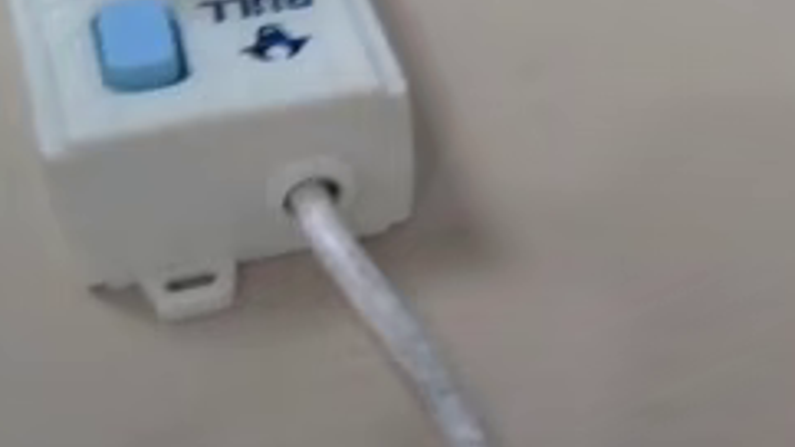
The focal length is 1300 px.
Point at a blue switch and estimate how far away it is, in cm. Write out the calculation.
Location: (136, 44)
Opposite edges: (93, 44), (182, 44)
Span in the image = 182 - 93 = 89 px
True span ≈ 1.3 cm
Depth = focal length * true span / span in the image = 1300 * 1.3 / 89 = 19.0 cm
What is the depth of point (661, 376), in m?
0.220
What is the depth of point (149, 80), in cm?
19.8
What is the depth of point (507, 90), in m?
0.262
